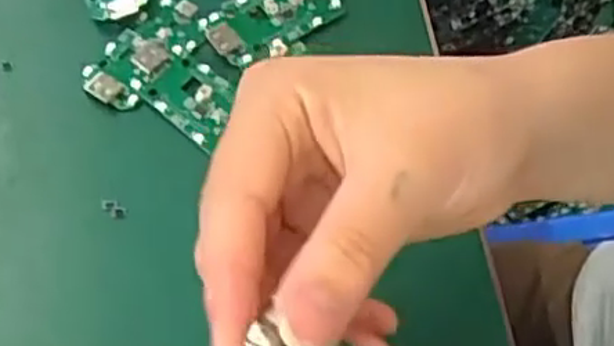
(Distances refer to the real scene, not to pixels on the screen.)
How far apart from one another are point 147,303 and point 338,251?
0.467 ft

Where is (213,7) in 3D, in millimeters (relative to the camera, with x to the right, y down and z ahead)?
(-42, -75, 404)

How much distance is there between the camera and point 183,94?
0.379 metres

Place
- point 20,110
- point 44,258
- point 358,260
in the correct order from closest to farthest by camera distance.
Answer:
1. point 358,260
2. point 44,258
3. point 20,110

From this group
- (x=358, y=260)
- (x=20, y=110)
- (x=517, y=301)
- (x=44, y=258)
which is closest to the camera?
(x=358, y=260)

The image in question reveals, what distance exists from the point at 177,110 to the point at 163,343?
104mm

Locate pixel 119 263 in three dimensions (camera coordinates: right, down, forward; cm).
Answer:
(-7.2, 3.5, 33.8)

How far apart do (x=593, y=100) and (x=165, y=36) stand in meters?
0.197

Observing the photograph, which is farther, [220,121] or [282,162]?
[220,121]

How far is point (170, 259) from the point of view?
340 millimetres

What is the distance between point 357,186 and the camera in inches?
8.71

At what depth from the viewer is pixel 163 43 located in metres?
0.394

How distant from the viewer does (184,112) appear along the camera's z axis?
375mm

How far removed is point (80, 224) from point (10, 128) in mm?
58

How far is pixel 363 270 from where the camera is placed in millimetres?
209

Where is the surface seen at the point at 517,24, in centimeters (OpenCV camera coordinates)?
(20.1, -14.1, 83.9)

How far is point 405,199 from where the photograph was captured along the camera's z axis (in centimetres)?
21.8

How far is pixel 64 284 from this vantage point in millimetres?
335

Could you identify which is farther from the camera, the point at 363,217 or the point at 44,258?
the point at 44,258

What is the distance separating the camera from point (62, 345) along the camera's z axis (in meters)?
0.325

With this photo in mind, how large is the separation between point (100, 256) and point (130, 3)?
0.124 m

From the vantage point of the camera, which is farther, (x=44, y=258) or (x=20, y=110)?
(x=20, y=110)
